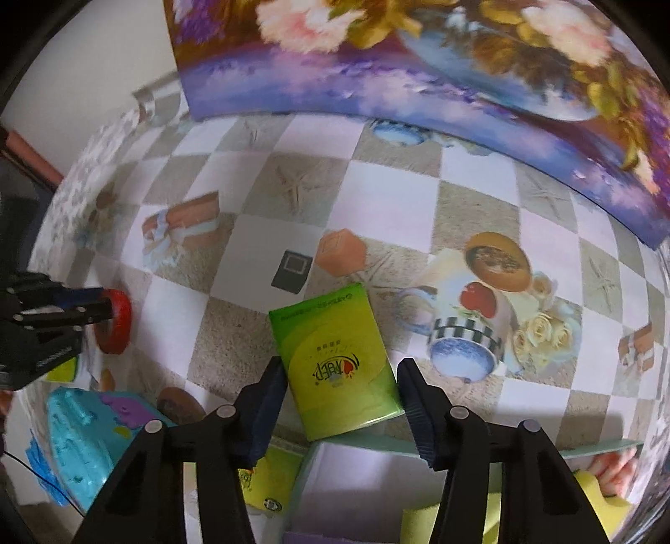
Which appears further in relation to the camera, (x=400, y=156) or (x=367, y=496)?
(x=400, y=156)

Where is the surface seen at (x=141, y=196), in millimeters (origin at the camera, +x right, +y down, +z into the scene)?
(-210, -105, 197)

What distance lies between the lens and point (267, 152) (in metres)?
0.18

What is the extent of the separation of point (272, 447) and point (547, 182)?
287 mm

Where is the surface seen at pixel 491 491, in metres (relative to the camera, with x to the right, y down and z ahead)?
(0.086, 0.111, 0.094)

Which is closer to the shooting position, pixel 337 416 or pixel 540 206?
pixel 337 416

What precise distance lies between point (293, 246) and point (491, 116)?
0.19m

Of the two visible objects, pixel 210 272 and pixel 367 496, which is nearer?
pixel 367 496

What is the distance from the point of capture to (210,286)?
6.40 inches

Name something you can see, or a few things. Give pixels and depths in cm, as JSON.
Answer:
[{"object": "green tissue pack", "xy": [335, 360], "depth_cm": 10.8}, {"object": "teal-rimmed box", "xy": [377, 442], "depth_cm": 11.7}]

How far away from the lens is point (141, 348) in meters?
0.16

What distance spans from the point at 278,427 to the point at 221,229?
0.14 m

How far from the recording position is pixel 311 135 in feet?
0.60

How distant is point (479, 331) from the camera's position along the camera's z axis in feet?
0.45

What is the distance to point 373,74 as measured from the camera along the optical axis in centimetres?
14.5

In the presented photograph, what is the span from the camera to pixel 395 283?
0.490 ft

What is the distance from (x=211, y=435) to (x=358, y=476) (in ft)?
0.33

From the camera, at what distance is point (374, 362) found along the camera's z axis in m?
0.11
